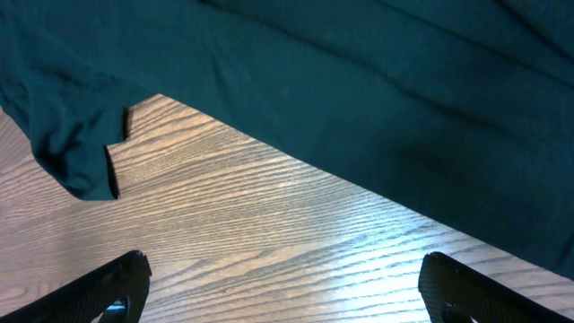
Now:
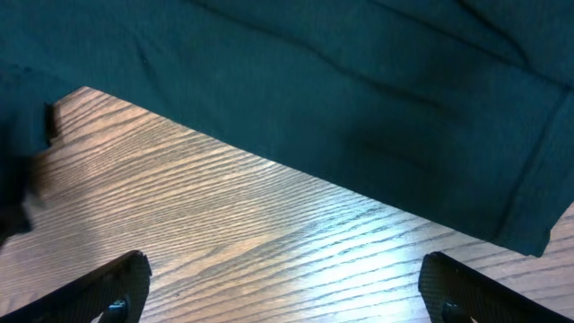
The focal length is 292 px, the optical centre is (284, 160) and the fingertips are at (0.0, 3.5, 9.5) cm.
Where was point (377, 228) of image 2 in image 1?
[428, 245]
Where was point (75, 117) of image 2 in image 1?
[147, 121]
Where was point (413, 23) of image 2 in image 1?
[482, 50]
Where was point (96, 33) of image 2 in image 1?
[178, 50]
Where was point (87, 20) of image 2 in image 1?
[171, 38]
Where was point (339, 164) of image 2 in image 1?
[394, 180]
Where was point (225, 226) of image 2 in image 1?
[276, 231]
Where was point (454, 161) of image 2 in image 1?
[514, 185]
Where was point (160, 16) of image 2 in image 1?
[239, 37]
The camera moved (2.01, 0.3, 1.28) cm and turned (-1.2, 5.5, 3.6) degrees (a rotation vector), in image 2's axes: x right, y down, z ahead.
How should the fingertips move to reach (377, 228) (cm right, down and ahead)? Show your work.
In image 1: (428, 245)
Lens distortion: small
Corrected for the turn = (428, 245) rotated by (1.2, -5.5, -3.6) degrees = (399, 227)
Parallax in x = 399 - 377 = 22 px
Pixels from centre = 399 - 284 = 115 px
Depth = (focal length · move right - pixels from centre · move ahead) / parallax = (292 · 2.01 - 115 · 1.28) / 22 = (586.92 - 147.2) / 22 = 439.72 / 22 = 20.0 cm
Right of the camera = (x - centre x) · depth / focal length = (377 - 284) · 20.0 / 292 = 6.4 cm
Down from the camera = (y - centre y) · depth / focal length = (228 - 160) · 20.0 / 292 = 4.7 cm
From the fingertips = (right, down, depth) - fingertips = (6.4, 4.7, 20.0) - (0.0, 3.5, 9.5) = (6.4, 1.2, 10.5) cm
Between the fingers? no
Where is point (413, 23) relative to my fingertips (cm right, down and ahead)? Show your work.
In image 1: (482, 50)
Lens distortion: small
Corrected for the turn = (482, 50) rotated by (1.2, -5.5, -3.6) degrees = (438, 39)
Parallax in x = 438 - 413 = 25 px
Pixels from centre = 438 - 284 = 154 px
Depth = (focal length · move right - pixels from centre · move ahead) / parallax = (292 · 2.01 - 154 · 1.28) / 25 = (586.92 - 197.12) / 25 = 389.8 / 25 = 15.6 cm
Right of the camera = (x - centre x) · depth / focal length = (413 - 284) · 15.6 / 292 = 6.9 cm
Down from the camera = (y - centre y) · depth / focal length = (23 - 160) · 15.6 / 292 = -7.3 cm
From the fingertips = (right, down, depth) - fingertips = (6.9, -7.3, 15.6) - (0.0, 3.5, 9.5) = (6.9, -10.8, 6.1) cm
Between the fingers? no
